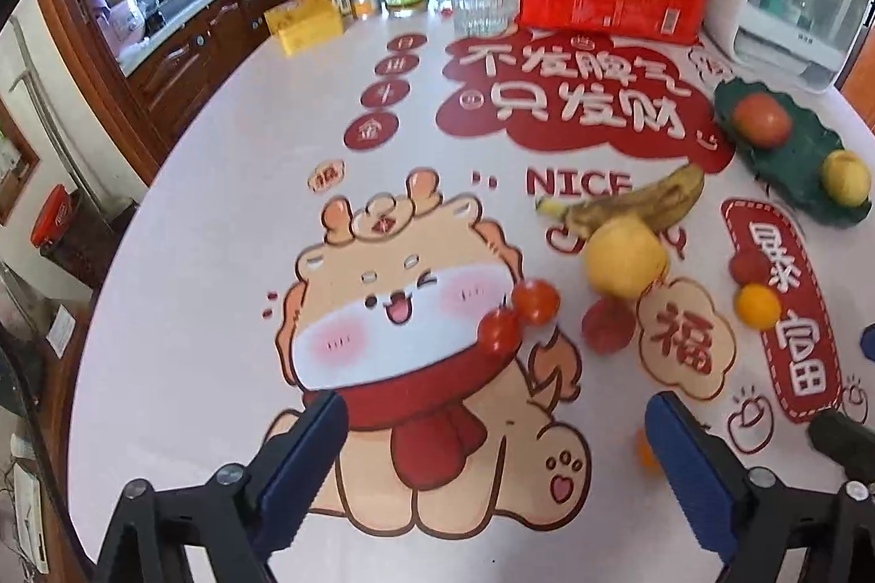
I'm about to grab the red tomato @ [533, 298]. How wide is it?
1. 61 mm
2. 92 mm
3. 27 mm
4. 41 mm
3
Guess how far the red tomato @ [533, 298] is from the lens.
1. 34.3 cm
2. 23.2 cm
2
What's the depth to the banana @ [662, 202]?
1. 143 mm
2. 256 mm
2
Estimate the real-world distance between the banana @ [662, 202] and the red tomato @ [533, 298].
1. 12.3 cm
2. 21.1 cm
1
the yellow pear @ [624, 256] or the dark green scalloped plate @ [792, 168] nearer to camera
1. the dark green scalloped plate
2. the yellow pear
2
